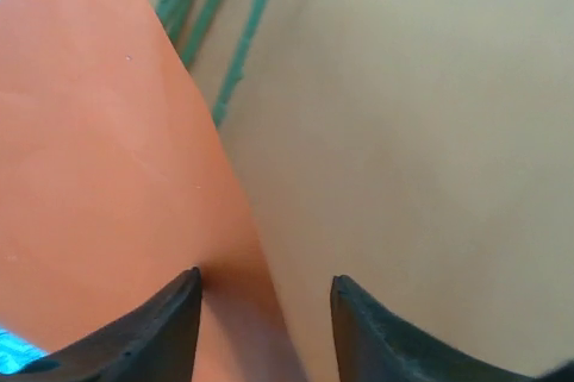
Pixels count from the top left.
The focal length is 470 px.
| the thin green stems seen at column 243, row 37 horizontal side vs hand | left |
| forward fingertip travel left to the thin green stems seen at column 243, row 37 (cm) | 10.4 |
